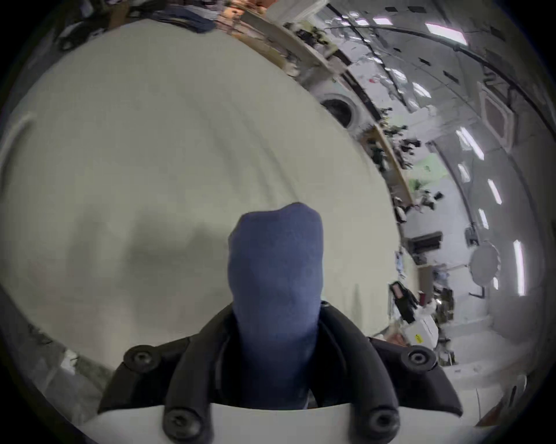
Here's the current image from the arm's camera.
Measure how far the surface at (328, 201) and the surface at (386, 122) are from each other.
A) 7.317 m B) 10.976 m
A)
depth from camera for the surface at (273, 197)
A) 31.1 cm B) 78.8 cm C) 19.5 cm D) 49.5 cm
A)
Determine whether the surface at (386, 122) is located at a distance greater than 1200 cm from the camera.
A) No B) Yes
A)
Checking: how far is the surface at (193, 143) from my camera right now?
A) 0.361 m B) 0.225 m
B)
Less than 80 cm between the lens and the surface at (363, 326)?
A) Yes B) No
A)
